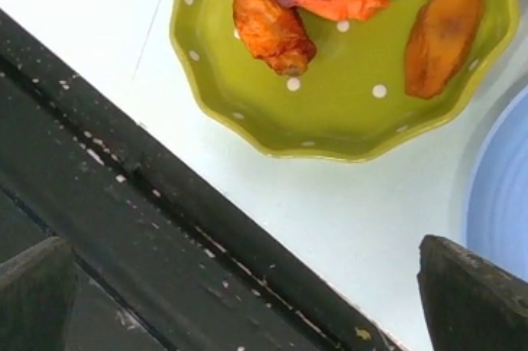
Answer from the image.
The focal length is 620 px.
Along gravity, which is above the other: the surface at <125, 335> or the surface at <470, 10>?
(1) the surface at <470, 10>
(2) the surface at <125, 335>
(1)
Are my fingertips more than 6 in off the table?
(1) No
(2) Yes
(2)
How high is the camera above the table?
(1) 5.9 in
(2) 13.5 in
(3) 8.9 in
(2)
